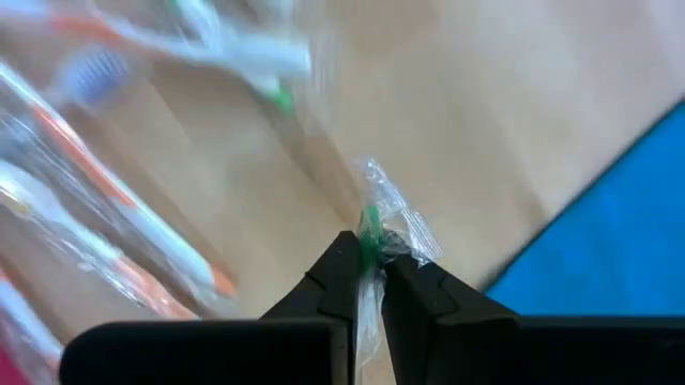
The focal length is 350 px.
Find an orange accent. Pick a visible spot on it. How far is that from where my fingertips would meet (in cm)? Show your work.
Where the fingertips would meet: pixel (373, 248), depth ~ 10.9 cm
Orange accent: pixel (58, 132), depth ~ 15.9 cm
Ahead = object depth - fingertip depth = 15.9 - 10.9 = 5.0 cm
Right of the fingertips ~ -14.0 cm
Down from the fingertips ~ -4.5 cm
Straight-line distance = sqrt(ahead**2 + right**2 + down**2) = sqrt(5.0**2 + (-14.0)**2 + (-4.5)**2) = 15.5 cm
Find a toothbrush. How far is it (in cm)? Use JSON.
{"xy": [29, 199], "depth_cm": 16.3}
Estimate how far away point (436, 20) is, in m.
0.161
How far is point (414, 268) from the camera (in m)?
0.078
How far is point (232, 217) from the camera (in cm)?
17.1
